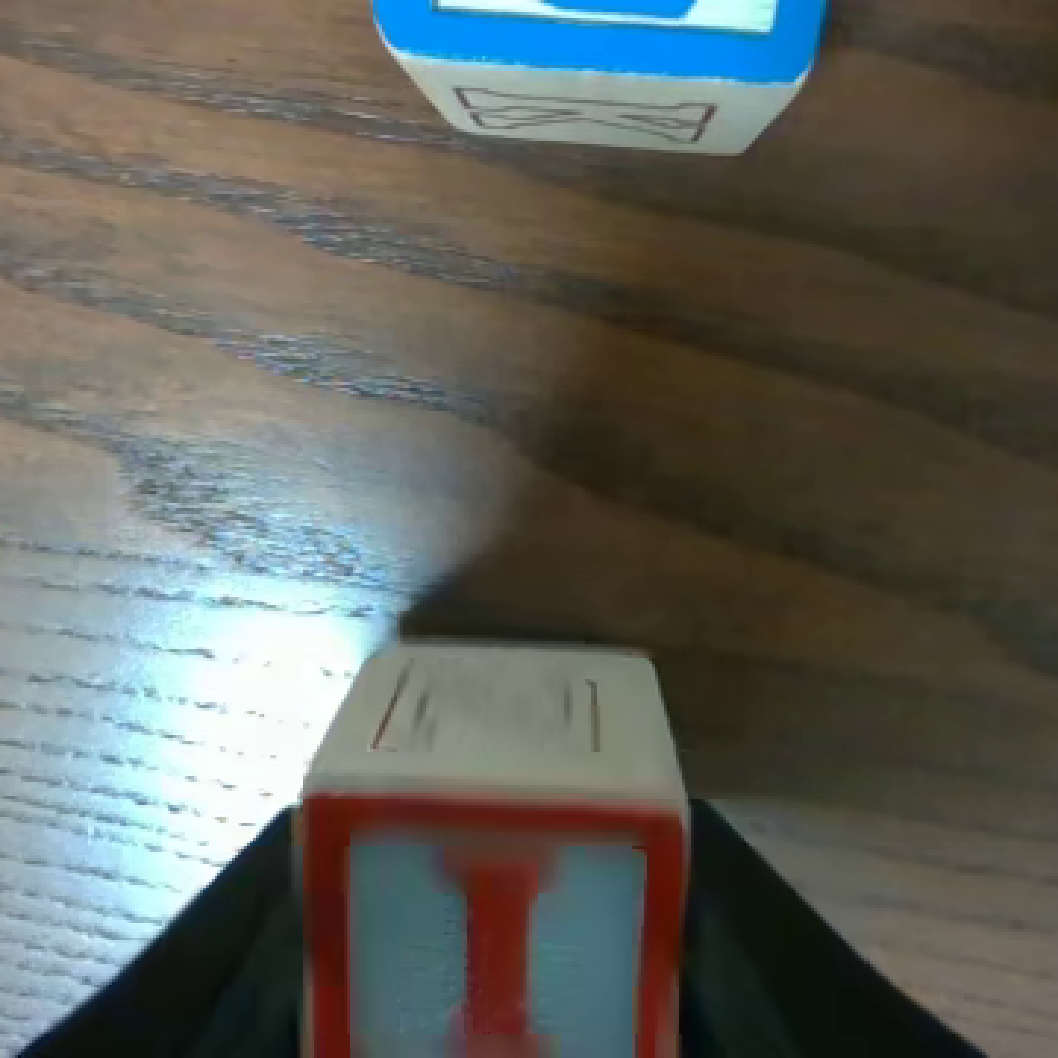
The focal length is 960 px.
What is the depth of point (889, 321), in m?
0.092
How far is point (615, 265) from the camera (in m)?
0.094
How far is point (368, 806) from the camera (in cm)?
7.4
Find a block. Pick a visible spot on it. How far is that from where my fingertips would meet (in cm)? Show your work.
Where the fingertips would meet: pixel (480, 875), depth ~ 9.5 cm
Block: pixel (495, 794), depth ~ 7.4 cm
Forward = object depth - fingertip depth = 7.4 - 9.5 = -2.1 cm
Right of the fingertips ~ 0.1 cm
Down from the fingertips ~ -1.4 cm
Total distance = sqrt(forward**2 + right**2 + down**2) = sqrt((-2.1)**2 + 0.1**2 + (-1.4)**2) = 2.5 cm
